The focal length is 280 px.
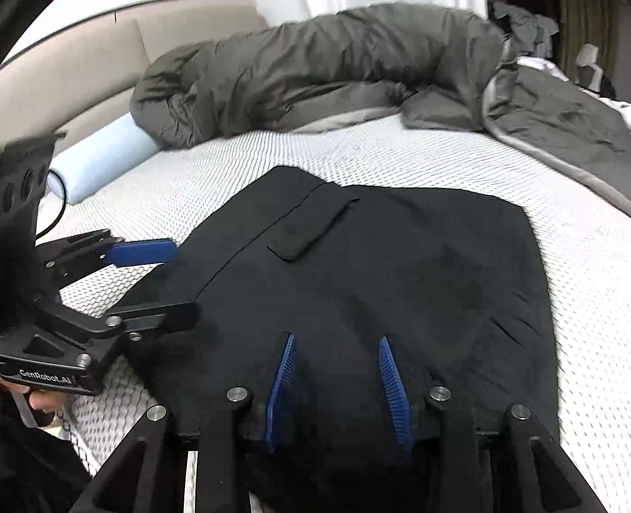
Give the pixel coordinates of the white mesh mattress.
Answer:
[603, 306]

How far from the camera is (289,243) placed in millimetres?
215

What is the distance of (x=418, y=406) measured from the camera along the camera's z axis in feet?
0.219

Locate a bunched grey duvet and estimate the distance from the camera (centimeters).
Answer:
(325, 68), 53.7 centimeters

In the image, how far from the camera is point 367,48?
0.530 meters

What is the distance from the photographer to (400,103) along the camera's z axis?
59.8 cm

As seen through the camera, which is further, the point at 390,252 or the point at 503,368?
the point at 390,252

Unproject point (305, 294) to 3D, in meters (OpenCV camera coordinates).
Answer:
(-0.006, 0.024, 0.179)

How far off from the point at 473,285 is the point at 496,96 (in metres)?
0.558

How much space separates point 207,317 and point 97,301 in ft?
0.583

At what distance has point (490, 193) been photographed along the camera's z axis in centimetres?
29.2

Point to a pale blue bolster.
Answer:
(104, 158)

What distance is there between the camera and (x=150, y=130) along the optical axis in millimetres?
624

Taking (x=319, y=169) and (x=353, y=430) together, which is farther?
(x=319, y=169)

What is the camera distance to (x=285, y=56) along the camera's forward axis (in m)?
0.506

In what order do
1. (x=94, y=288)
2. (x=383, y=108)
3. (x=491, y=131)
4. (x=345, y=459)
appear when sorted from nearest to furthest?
(x=345, y=459) < (x=94, y=288) < (x=491, y=131) < (x=383, y=108)

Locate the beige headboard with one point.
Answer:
(55,77)

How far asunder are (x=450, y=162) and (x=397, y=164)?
0.086 meters

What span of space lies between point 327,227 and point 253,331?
0.337ft

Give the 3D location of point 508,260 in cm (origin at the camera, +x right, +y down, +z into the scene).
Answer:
(15.0, 0.1, 17.7)

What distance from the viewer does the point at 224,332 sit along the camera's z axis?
167 mm
